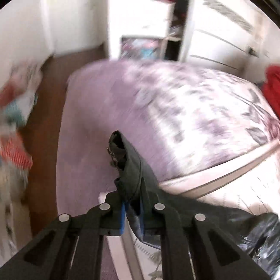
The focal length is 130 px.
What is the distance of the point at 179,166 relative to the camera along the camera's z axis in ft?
0.88

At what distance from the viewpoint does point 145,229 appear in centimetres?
6.2

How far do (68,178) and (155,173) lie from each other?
17.3 cm

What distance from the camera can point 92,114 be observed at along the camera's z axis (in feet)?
1.00

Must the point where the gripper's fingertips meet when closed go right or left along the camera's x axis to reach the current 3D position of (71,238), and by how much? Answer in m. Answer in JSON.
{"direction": "left", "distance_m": 0.032}

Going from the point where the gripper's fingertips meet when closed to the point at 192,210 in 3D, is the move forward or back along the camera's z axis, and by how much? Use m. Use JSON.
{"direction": "forward", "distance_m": 0.072}

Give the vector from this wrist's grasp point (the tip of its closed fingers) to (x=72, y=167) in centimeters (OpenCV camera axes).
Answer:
(-12.7, 1.7, 10.8)

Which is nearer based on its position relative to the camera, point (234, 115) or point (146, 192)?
point (146, 192)

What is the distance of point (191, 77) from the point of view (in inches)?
19.61

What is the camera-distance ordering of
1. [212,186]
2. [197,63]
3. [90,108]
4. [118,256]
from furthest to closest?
[197,63] > [90,108] > [212,186] > [118,256]

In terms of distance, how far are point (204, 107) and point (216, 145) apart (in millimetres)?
149

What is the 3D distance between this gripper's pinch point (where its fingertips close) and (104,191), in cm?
12.0

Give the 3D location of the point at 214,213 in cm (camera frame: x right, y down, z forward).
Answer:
(15.4, 14.6, 20.3)

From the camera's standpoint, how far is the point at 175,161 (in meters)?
0.27

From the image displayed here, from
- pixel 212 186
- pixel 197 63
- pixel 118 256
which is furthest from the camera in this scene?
pixel 197 63

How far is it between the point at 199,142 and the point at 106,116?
0.24 m

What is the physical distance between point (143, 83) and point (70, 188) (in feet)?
1.20

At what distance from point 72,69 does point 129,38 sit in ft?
2.53

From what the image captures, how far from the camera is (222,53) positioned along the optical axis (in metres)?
0.90

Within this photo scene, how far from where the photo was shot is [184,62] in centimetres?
101.9

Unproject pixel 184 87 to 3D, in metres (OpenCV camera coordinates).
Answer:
(0.170, -0.195, 0.442)

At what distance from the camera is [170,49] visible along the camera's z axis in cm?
107.7

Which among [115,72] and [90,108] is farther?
[115,72]

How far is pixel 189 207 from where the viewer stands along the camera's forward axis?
0.670ft

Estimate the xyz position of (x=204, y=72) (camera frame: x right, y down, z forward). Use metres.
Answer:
(0.349, -0.364, 0.574)

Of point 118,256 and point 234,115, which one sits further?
point 234,115

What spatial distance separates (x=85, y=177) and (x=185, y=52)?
127.7cm
